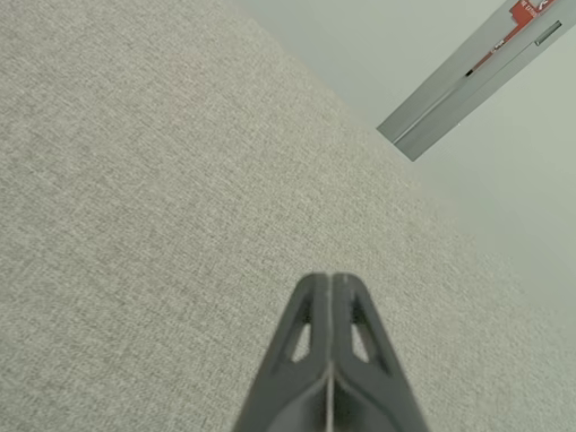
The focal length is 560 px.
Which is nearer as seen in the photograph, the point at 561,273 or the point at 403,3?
the point at 403,3

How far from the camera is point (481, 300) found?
1.147 feet

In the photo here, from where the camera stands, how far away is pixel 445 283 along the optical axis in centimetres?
33.2

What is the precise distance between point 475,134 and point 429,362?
54.0 cm

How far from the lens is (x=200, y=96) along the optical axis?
0.292m

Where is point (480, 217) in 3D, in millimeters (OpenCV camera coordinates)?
(287, 1, 801)

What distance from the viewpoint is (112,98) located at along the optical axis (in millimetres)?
249

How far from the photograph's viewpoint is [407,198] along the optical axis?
38.2 centimetres

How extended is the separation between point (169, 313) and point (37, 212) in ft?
0.184

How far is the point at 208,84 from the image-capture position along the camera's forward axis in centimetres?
30.8

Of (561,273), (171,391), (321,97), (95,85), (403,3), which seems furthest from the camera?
(561,273)

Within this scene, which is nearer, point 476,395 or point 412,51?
point 476,395

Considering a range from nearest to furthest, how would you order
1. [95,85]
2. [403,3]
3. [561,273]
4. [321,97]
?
[95,85]
[321,97]
[403,3]
[561,273]

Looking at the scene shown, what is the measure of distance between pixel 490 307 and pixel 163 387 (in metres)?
0.247

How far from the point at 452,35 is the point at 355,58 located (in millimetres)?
123

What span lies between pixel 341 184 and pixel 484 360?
132 mm

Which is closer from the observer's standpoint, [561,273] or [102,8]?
[102,8]

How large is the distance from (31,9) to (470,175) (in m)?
0.640

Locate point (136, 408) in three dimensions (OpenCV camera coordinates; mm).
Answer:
(-47, 60, 168)

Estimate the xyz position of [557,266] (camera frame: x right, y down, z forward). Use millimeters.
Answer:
(411, 74, 809)

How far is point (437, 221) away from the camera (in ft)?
1.274

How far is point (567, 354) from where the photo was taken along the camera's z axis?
0.391 meters

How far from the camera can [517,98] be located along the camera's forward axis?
705 millimetres
